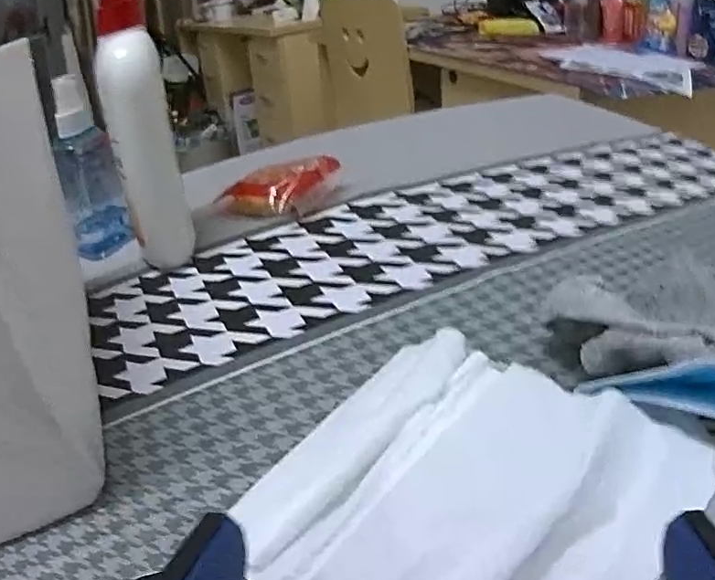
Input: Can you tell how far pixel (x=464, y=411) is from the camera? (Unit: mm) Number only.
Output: 179
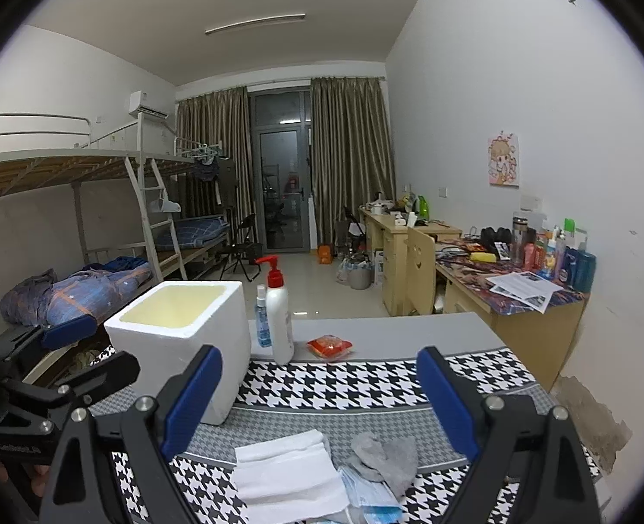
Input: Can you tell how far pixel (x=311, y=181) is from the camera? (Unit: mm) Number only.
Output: 3872
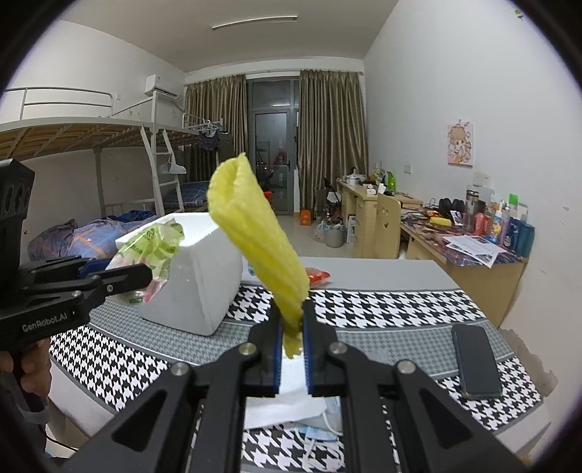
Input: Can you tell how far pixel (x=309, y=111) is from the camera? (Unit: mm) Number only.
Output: 3281
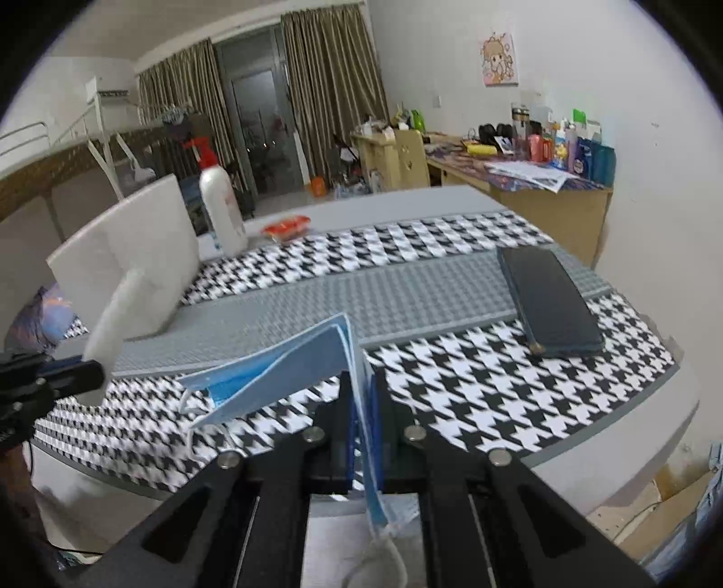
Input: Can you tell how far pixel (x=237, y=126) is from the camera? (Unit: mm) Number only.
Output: 2929
